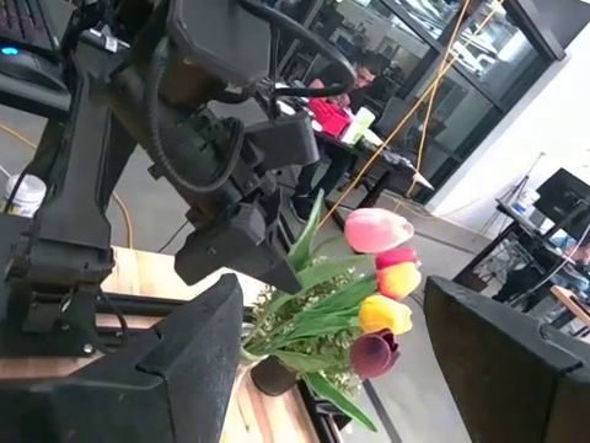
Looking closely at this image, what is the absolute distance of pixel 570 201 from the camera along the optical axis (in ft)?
9.07

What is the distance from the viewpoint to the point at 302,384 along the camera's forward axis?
2.026 ft

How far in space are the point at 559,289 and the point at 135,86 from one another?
302.7 cm

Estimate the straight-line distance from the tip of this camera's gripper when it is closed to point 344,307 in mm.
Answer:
315

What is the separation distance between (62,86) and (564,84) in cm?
551.5

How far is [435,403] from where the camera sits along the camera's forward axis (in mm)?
2305

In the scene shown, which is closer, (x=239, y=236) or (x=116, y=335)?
(x=239, y=236)

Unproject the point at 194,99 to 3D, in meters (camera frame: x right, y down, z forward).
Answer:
(-0.061, -0.074, 0.243)

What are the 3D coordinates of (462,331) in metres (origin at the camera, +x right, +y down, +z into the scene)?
(0.036, 0.023, 0.084)

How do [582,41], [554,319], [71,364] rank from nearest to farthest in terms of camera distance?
1. [71,364]
2. [554,319]
3. [582,41]

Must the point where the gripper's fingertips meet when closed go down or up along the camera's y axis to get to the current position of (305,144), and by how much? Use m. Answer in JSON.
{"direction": "up", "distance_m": 0.074}

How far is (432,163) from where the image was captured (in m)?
5.36

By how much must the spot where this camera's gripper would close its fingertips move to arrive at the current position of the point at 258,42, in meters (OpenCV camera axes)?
(-0.034, -0.122, 0.120)

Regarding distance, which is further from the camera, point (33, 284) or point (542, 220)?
point (542, 220)

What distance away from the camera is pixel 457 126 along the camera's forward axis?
4992 mm

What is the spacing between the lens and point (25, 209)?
1247 mm

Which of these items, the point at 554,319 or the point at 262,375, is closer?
the point at 262,375

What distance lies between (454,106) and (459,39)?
853 mm

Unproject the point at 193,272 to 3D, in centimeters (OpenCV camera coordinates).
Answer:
(-6.1, 3.1, 24.3)

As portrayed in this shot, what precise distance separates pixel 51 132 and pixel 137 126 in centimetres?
128.5

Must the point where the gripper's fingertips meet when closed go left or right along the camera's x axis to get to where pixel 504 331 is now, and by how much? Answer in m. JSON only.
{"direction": "right", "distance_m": 0.026}

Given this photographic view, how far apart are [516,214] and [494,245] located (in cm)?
43.3

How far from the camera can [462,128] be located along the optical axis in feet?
16.61

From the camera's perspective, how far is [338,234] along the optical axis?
331.1 cm

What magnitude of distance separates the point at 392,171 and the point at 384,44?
5.147 feet

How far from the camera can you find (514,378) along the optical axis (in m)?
0.07

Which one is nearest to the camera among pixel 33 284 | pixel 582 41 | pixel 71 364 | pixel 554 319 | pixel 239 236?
pixel 239 236
